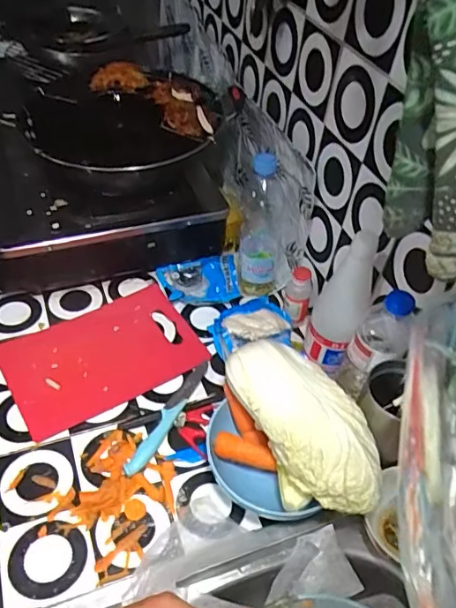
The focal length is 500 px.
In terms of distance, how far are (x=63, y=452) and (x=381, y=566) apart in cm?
41.5

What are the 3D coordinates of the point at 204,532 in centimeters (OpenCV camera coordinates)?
(-2.8, 26.8, 57.5)

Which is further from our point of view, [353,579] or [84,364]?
[84,364]

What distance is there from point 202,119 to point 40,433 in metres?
0.498

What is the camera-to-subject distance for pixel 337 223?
722 millimetres

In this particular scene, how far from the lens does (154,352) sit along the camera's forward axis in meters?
0.762

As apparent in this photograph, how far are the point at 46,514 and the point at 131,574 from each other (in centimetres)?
12.8

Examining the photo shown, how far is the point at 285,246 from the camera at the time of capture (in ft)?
2.766

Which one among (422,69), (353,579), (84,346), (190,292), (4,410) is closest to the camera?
(422,69)

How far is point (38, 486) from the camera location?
23.95 inches

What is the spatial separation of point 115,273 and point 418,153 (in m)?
0.567

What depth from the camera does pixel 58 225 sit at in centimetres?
76.1

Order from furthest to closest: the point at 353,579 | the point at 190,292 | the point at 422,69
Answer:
the point at 190,292 > the point at 353,579 > the point at 422,69

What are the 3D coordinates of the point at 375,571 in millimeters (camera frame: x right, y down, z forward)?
(171, 310, 568)

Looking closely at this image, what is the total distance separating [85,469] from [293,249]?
0.470 metres

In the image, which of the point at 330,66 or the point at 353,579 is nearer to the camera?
the point at 353,579

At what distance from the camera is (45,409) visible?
68.2 cm

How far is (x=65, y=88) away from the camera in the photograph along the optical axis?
0.820m

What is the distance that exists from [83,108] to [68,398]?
0.449 meters

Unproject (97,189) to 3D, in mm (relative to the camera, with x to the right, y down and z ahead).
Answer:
(-204, -178, 796)

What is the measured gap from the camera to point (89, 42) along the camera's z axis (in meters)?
0.985

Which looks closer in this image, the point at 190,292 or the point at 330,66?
the point at 330,66

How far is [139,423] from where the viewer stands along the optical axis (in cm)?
67.1
